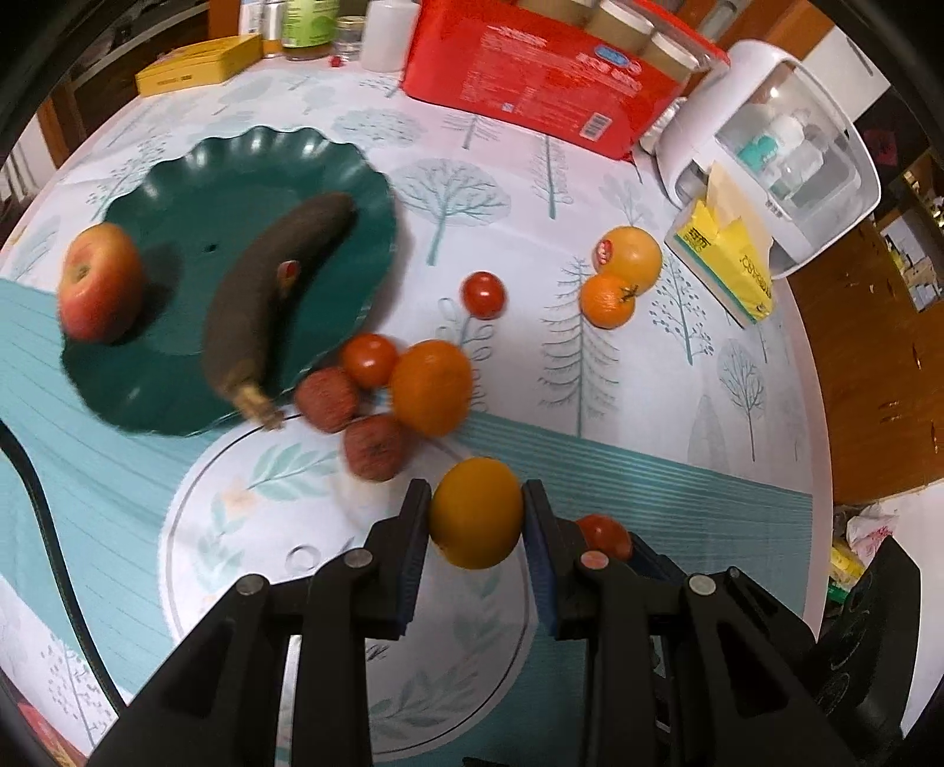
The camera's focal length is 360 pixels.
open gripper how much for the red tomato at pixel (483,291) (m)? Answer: 0.025 meters
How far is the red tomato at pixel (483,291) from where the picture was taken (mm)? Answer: 200 millimeters
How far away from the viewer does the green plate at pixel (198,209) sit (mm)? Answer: 180 millimeters
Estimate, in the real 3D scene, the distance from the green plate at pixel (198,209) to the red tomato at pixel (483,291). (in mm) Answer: 219 millimeters
